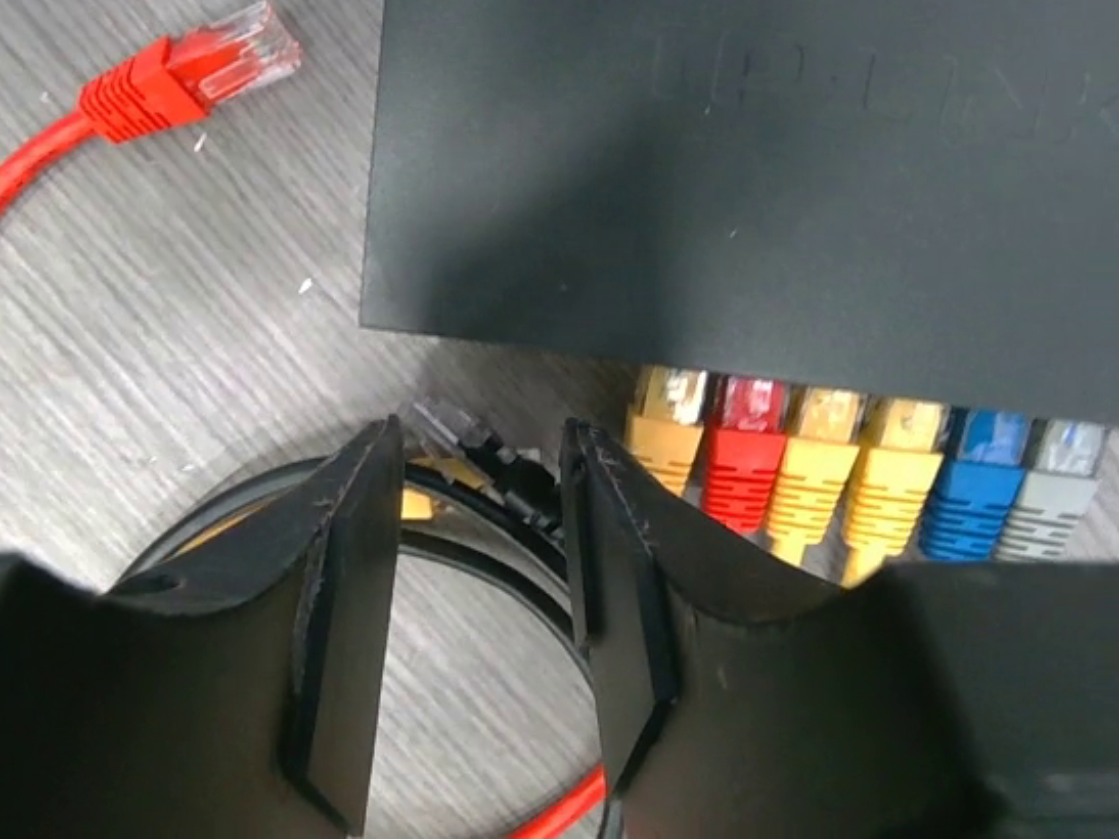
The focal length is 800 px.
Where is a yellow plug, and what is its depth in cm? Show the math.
Pixel: (663, 424)
Opposite edges: (629, 415), (700, 436)
Apparent span = √((700 - 629)² + (436 - 415)²) = 74 px
True span ≈ 1.3 cm
Distance from the camera = focal length × true span / apparent span = 800 × 1.3 / 74 = 14.1 cm
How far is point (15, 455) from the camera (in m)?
0.178
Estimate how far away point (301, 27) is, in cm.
15.1
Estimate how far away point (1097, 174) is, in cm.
12.3
